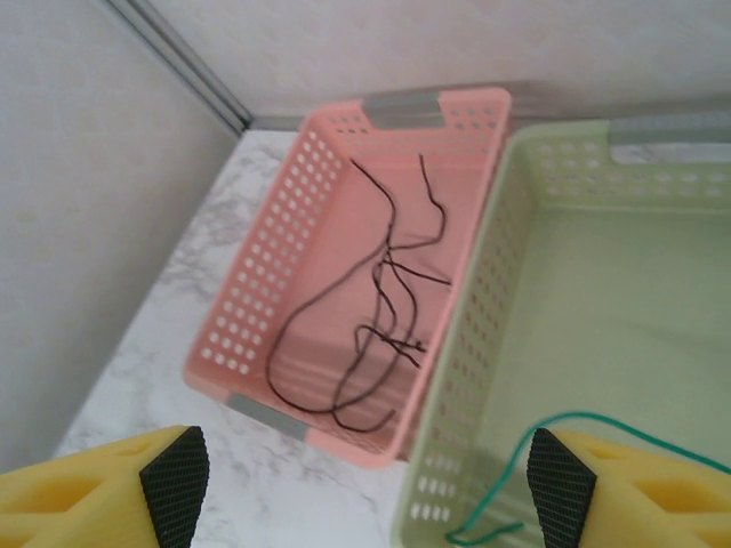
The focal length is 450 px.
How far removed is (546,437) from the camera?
85 millimetres

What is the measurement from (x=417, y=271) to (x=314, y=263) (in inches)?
4.65

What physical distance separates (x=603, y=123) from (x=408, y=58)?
0.218 metres

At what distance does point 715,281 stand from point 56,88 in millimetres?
668

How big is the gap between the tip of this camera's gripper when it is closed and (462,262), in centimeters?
21.8

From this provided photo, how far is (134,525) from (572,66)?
1.390 ft

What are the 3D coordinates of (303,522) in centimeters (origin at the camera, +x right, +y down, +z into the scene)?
(-5.0, 19.5, 35.7)

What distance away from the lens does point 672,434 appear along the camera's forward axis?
0.271 metres

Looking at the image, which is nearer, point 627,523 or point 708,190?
point 627,523

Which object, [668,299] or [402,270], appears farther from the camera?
[402,270]

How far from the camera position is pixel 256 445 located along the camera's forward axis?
41.0cm

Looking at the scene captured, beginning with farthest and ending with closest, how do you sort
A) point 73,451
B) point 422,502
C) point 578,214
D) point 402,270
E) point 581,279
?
point 73,451 → point 402,270 → point 578,214 → point 581,279 → point 422,502

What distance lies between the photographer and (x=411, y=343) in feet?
1.242

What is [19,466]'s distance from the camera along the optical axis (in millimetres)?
564

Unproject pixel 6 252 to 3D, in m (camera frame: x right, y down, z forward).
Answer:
(-0.410, -0.028, 0.510)

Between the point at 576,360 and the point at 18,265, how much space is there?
595 mm

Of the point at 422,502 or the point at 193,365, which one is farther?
the point at 193,365

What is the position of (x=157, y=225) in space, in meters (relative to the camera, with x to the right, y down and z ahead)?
(-0.300, -0.075, 0.645)

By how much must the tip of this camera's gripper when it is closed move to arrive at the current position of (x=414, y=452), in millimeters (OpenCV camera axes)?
(27, 65, 164)

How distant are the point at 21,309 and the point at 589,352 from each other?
607mm

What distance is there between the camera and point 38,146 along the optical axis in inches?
20.27

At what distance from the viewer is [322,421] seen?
1.256 feet

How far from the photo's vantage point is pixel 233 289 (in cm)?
40.5

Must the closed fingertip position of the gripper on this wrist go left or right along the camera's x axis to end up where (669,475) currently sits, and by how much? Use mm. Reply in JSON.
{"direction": "right", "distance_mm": 47}

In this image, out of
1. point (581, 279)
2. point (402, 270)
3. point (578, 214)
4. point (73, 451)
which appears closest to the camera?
point (581, 279)

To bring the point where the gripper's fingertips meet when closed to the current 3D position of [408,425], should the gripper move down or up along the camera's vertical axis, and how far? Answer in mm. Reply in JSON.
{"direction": "down", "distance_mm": 52}

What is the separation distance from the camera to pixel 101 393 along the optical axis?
1.799 feet
